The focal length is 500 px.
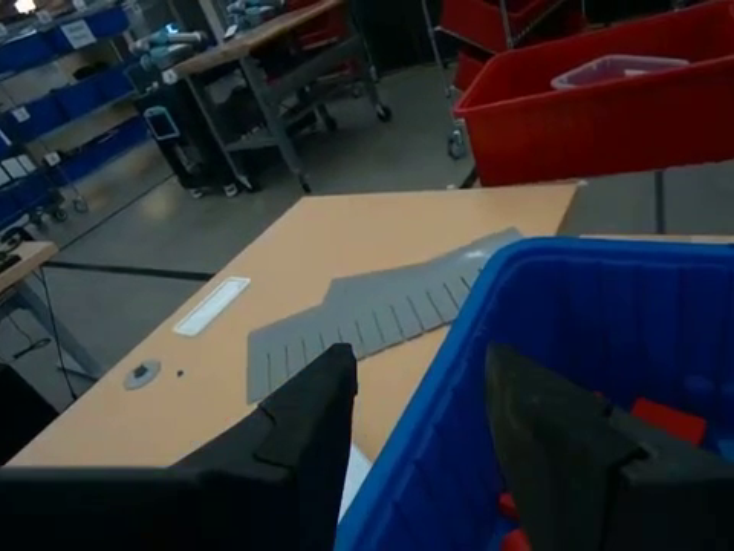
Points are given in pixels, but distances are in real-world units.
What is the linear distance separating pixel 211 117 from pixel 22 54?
2.65 m

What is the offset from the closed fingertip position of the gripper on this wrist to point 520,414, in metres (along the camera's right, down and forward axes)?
(0.014, 0.004, -0.025)

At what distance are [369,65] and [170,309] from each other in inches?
102.71

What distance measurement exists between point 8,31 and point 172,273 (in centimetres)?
355.4

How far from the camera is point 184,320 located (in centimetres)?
104.8

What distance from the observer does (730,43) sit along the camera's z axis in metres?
1.00

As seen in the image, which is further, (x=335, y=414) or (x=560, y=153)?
(x=560, y=153)

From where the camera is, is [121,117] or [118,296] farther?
[121,117]

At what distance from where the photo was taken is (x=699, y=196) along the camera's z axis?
200.0cm

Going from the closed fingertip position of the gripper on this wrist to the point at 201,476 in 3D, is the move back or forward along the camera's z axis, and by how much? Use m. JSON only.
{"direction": "back", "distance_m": 0.074}

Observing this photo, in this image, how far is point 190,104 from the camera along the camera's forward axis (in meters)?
3.88

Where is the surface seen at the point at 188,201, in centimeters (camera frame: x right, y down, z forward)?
(-154.6, -64.4, 432.7)

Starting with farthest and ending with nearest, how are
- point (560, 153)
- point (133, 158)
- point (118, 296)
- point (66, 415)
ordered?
point (133, 158)
point (118, 296)
point (560, 153)
point (66, 415)

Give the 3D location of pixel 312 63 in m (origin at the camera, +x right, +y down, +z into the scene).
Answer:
(-0.391, -1.532, 3.590)

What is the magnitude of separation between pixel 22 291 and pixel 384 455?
87.88 inches

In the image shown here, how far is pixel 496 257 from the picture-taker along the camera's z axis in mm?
467

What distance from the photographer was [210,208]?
3.95 metres

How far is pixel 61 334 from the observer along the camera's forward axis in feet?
7.35

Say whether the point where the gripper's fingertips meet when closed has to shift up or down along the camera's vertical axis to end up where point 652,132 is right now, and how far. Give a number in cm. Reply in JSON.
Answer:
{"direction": "up", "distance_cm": 29.9}

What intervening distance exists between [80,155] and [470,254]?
5772mm

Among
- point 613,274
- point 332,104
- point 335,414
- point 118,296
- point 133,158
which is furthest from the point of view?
point 133,158

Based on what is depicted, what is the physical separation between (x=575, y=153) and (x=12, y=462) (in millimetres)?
1211

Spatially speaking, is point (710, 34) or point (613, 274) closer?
point (613, 274)

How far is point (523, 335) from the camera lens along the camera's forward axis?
0.47m

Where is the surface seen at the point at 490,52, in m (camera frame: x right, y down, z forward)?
(0.665, -1.200, 2.654)

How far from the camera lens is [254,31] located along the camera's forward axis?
3.68 m

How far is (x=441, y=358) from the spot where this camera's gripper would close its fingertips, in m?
0.29
